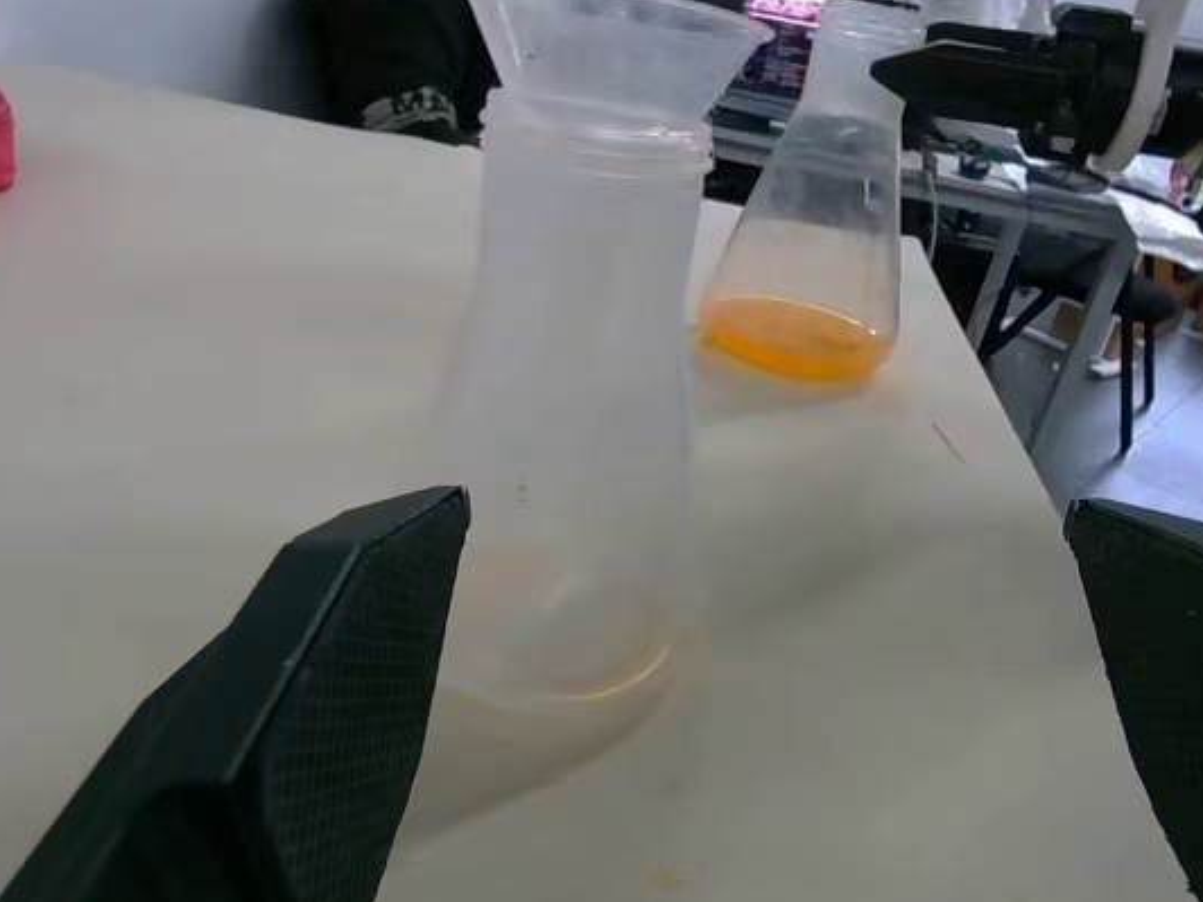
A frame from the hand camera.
**Question:** In a mirrored, selfie-style preview of this shot, which way from the orange liquid is the funnel: right or left?
**Answer:** right

**Question:** Scanned at equal distance, which of the orange liquid or the funnel would fill more pixels of a time-of-flight sensor's image?
**Answer:** the orange liquid

**Question:** Is the claim 'the orange liquid is nearer the camera than the funnel' true?
**Answer:** no

**Question:** If the funnel and the orange liquid were towed in a line straight toward the camera, would the orange liquid be in front?
**Answer:** no

**Question:** If things can only be pushed leftward in the camera's view, which of the orange liquid or the funnel should be pushed to widen the gap between them?
**Answer:** the funnel

